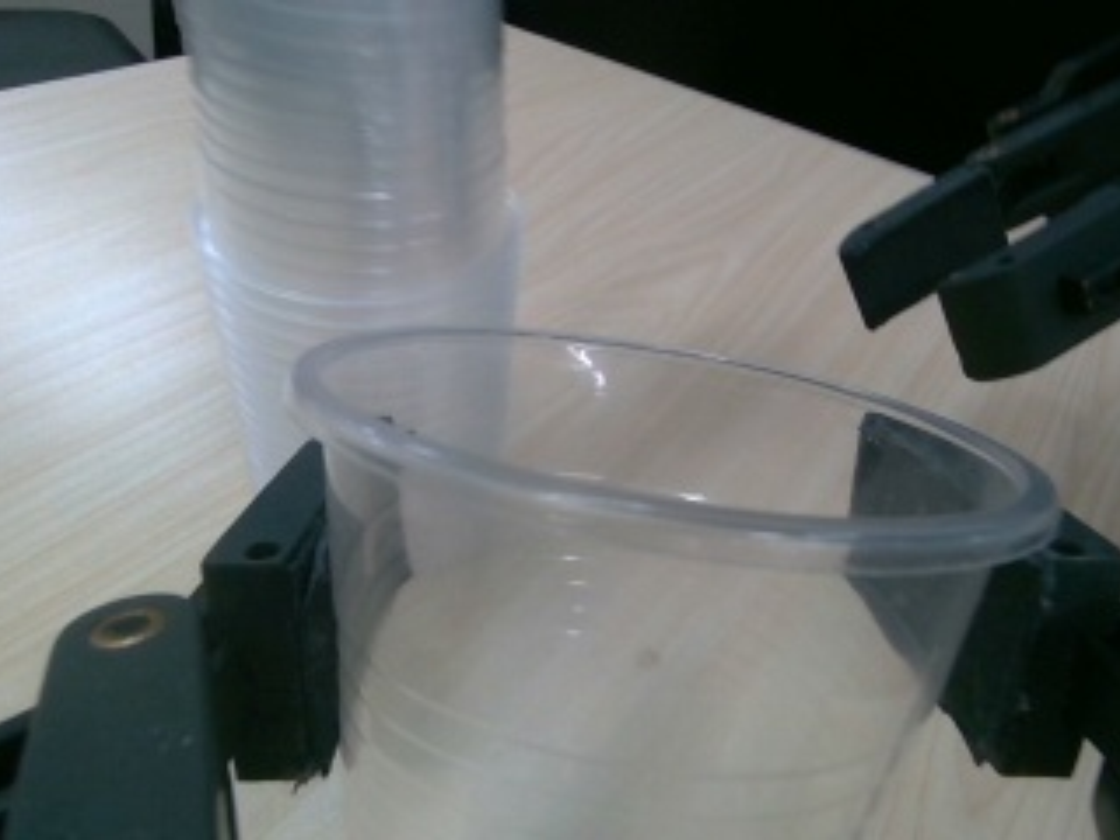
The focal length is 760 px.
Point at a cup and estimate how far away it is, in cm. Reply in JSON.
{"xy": [642, 652], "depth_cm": 5.8}
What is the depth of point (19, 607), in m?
0.188
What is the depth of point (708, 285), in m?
0.340
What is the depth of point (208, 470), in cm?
22.8
